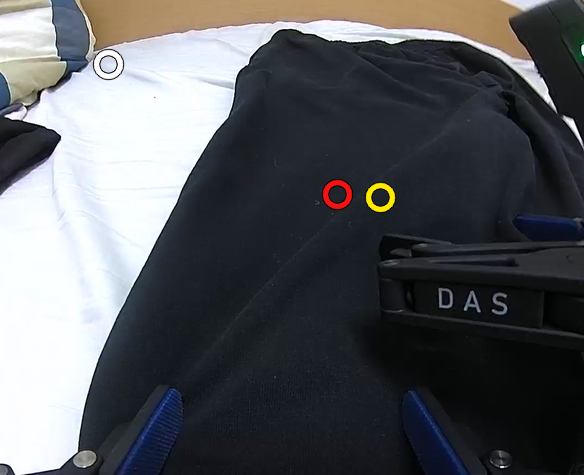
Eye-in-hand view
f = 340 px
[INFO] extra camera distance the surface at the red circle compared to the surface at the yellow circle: 3.1 cm
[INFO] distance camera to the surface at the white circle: 58.6 cm
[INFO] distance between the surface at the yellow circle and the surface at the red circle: 3.7 cm
